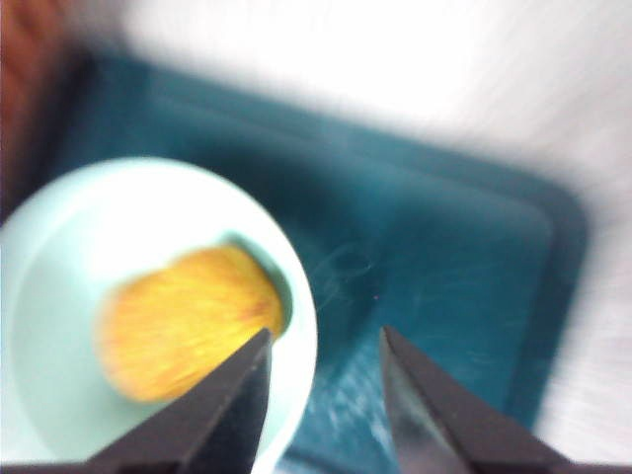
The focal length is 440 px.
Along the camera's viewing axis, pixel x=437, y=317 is 19.3cm out.
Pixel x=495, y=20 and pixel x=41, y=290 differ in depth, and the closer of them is pixel x=41, y=290.
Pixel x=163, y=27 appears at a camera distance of 21.9cm.
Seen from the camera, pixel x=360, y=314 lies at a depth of 19.7cm.
